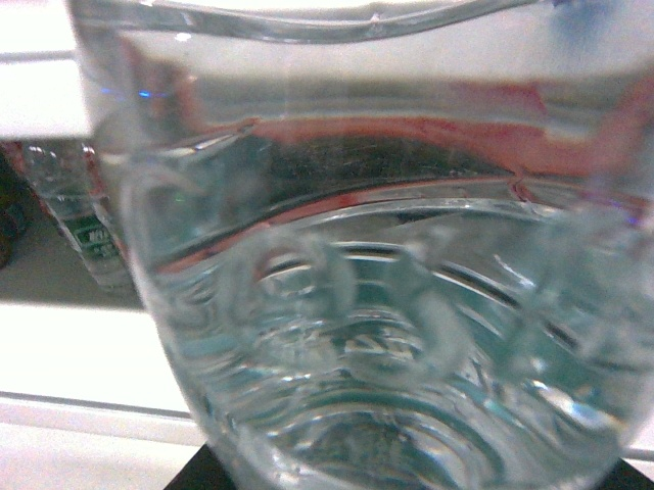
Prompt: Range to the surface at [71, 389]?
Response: Approximately 0.38 m.

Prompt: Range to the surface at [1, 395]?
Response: Approximately 0.38 m.

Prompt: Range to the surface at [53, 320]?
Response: Approximately 0.45 m.

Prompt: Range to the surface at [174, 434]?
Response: Approximately 0.35 m.

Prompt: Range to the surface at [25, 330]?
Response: Approximately 0.44 m.

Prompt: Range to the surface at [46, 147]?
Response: Approximately 0.35 m.

